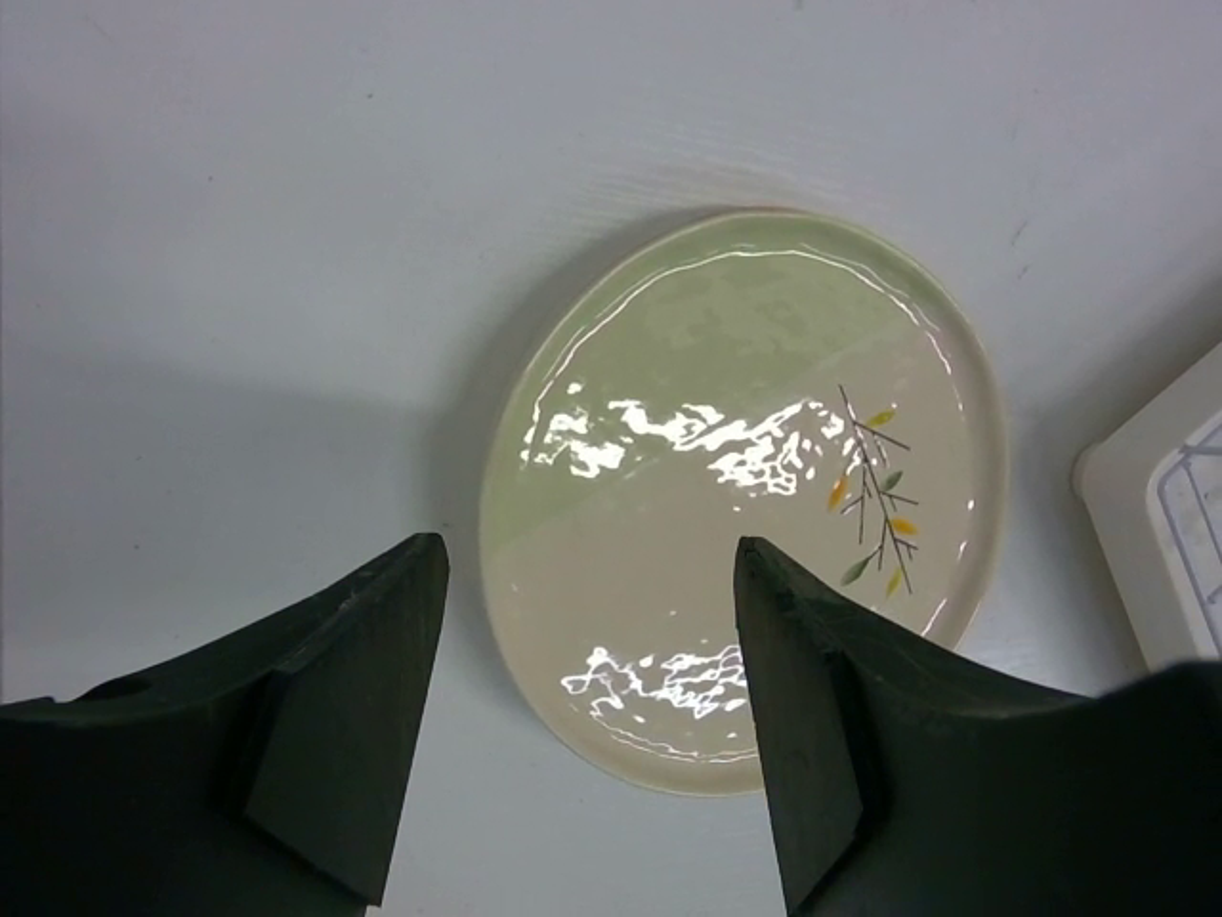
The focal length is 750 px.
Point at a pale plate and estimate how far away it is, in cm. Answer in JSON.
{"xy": [766, 377], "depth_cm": 25.8}
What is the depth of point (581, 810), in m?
0.287
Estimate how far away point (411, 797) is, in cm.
26.4
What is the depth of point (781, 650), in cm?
10.9
